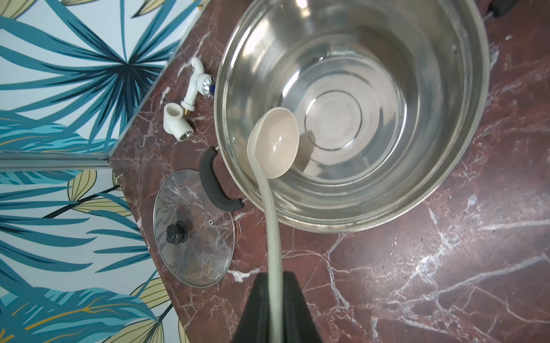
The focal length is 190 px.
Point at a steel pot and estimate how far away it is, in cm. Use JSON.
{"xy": [377, 70], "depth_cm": 27.0}
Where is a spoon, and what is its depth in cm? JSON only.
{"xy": [272, 148], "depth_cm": 25.9}
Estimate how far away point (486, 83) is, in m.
0.143
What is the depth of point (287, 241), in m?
0.340
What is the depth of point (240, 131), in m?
0.263
